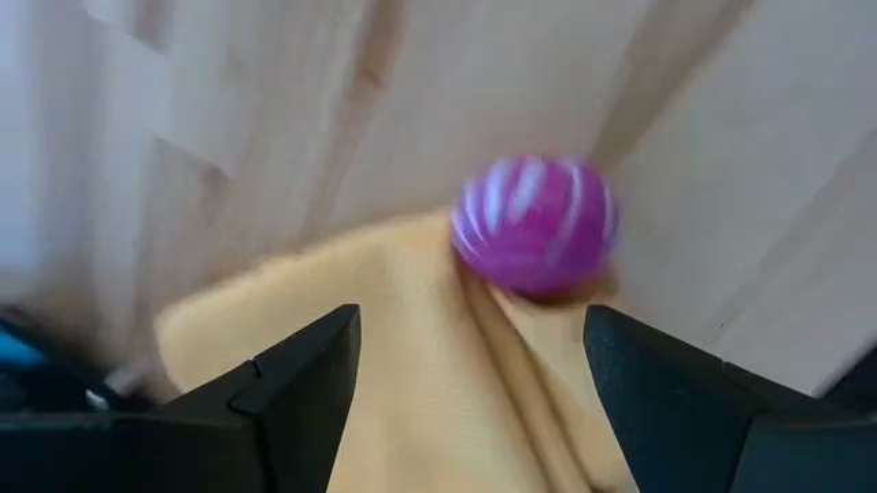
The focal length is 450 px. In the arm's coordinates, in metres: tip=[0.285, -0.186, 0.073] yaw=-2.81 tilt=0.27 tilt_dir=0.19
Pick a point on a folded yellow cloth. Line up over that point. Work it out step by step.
Folded yellow cloth: pixel (410, 370)
Spot straight below the gripper: (507, 267)
Error right in the image ≈ -0.041 m
Error up in the image ≈ -0.055 m
Image right, in the arm's axes = (cos(yaw), sin(yaw)) = (cos(-2.81), sin(-2.81)) = (-0.946, -0.326)
Image up, in the arm's axes = (-sin(yaw), cos(yaw)) = (0.326, -0.946)
Move = error right * image right + error up * image up = -0.041 * (-0.946, -0.326) + (-0.055) * (0.326, -0.946) = (0.021, 0.065) m
Target = tip + move = (0.285, -0.186) + (0.021, 0.065) = (0.306, -0.121) m
Length of the move = sqrt(0.021^2 + 0.065^2) = 0.068 m
Lined up before the move (within 0.02 m)? 0.068 >= 0.02, so no
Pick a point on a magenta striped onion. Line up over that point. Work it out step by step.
Magenta striped onion: pixel (533, 225)
Spot straight below the gripper: (507, 267)
Error right in the image ≈ 0.007 m
Error up in the image ≈ 0.015 m
Image right, in the arm's axes = (cos(yaw), sin(yaw)) = (cos(-2.81), sin(-2.81)) = (-0.946, -0.326)
Image up, in the arm's axes = (-sin(yaw), cos(yaw)) = (0.326, -0.946)
Move = error right * image right + error up * image up = 0.007 * (-0.946, -0.326) + 0.015 * (0.326, -0.946) = (-0.002, -0.016) m
Target = tip + move = (0.285, -0.186) + (-0.002, -0.016) = (0.283, -0.202) m
Length of the move = sqrt((-0.002)^2 + (-0.016)^2) = 0.016 m
Lined up before the move (within 0.02 m)? 0.016 < 0.02, so yes
